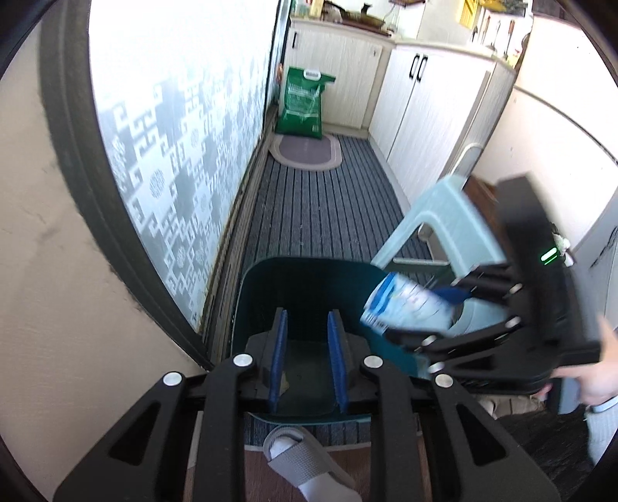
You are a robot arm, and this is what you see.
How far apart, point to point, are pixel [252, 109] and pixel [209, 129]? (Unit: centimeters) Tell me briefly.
~39.1 cm
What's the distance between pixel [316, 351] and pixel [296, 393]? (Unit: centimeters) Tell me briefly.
Estimated: 11.1 cm.
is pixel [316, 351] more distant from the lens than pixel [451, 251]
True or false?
True.
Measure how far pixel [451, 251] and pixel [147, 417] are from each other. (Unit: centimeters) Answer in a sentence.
It's about 32.1 cm.
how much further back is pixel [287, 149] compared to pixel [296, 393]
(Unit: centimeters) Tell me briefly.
About 68.0 cm further away.
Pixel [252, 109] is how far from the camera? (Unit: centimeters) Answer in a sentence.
The camera is 61.4 cm from pixel [252, 109].
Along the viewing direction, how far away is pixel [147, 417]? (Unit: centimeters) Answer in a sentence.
I'd estimate 4.6 cm.
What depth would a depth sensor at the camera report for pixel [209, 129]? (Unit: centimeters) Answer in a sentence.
It's roughly 31.3 cm from the lens.
